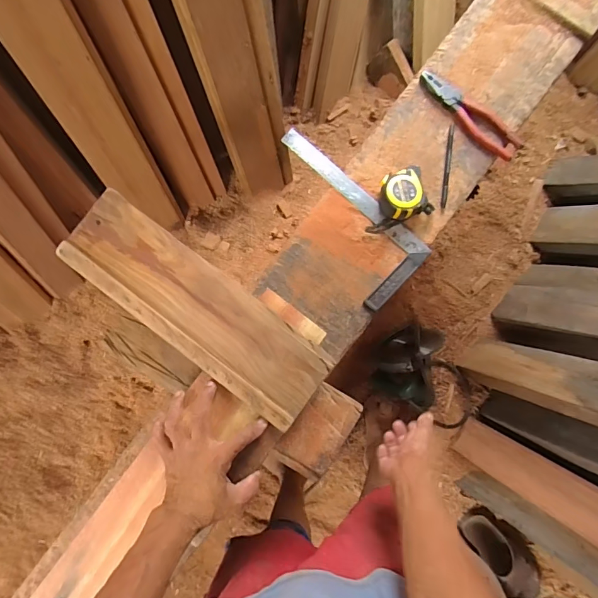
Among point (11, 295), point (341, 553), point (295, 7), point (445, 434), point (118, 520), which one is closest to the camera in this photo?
point (118, 520)

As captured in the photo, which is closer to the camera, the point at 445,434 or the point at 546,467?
the point at 546,467

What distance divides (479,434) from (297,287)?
2.560 ft

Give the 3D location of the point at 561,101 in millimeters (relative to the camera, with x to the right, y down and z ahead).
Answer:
(722, -540, 1202)

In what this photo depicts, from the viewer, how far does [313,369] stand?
0.548 metres

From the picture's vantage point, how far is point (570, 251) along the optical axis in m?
1.101

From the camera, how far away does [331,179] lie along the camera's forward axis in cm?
67.6

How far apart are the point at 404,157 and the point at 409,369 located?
1.764 ft

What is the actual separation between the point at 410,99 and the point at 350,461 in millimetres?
925

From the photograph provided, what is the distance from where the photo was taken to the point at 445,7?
103.1cm

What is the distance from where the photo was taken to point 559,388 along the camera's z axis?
883 mm

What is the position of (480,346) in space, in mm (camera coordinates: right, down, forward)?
(504, 134, 1179)

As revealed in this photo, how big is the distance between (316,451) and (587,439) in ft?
2.220

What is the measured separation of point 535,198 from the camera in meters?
1.193

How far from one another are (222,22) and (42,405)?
2.526 feet

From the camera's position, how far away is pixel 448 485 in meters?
1.151

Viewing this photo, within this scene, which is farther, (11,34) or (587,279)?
(587,279)

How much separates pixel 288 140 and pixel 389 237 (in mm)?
228

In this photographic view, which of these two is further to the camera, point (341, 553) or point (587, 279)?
point (587, 279)

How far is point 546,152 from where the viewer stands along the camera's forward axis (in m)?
1.221

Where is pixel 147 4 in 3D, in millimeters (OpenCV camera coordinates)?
(-224, -433, 632)

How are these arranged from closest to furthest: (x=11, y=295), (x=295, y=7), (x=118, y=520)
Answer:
(x=118, y=520) → (x=11, y=295) → (x=295, y=7)

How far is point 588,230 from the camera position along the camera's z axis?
1.070 metres
